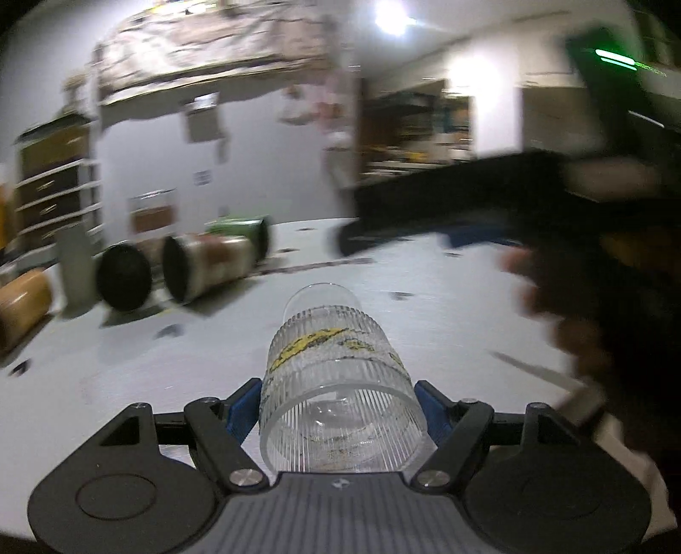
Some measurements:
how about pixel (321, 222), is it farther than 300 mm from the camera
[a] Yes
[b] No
a

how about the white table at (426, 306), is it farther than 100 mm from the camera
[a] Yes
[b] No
a

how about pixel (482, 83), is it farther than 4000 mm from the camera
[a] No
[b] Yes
a

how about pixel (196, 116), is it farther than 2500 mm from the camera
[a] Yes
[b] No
b

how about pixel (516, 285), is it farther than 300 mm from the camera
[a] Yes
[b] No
a

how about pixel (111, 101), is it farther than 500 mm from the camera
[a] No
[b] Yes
b

